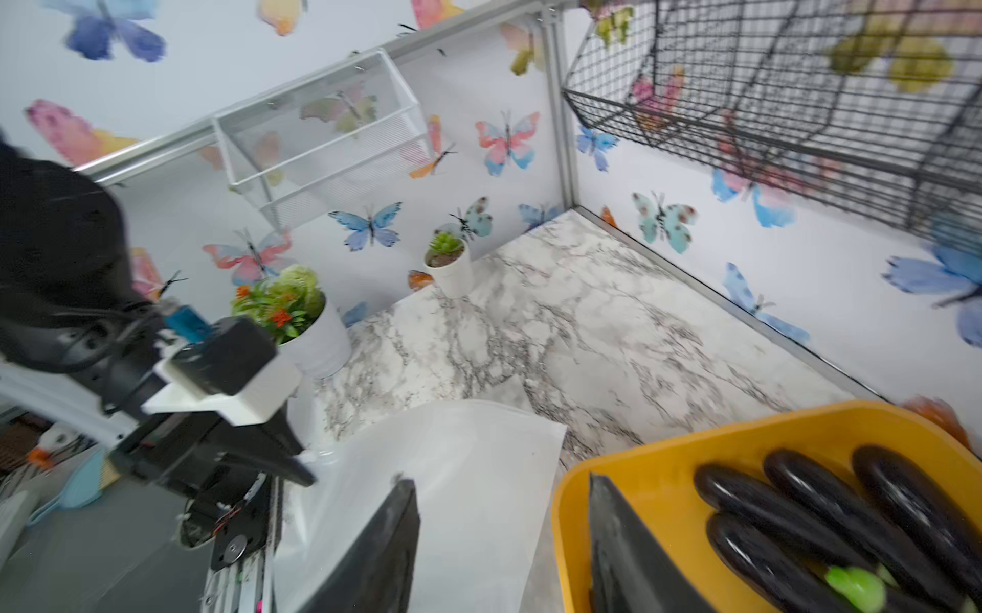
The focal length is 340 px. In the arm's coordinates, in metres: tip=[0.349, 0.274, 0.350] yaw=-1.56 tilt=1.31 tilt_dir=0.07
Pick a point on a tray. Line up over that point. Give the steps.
Tray: at (653, 455)
Where the gripper would land: below the image
Offset right in the image ≈ 0.103 m
Offset up in the image ≈ 0.130 m
Image right, in the arm's axes = (cos(yaw), sin(yaw)) = (cos(-1.56), sin(-1.56)) = (0.011, -1.000)
Image up, in the arm's axes = (-sin(yaw), cos(yaw)) = (1.000, 0.011)
Move = offset right × image right + offset up × image up = 0.103 × (0.011, -1.000) + 0.130 × (1.000, 0.011) = (0.131, -0.102) m
Target = tip + move = (0.349, 0.274) + (0.131, -0.102) = (0.480, 0.172) m
Distance to move = √(0.131² + (-0.102)²) = 0.166 m
Lined up before the move (within 0.02 m)? 0.166 ≥ 0.02, so no
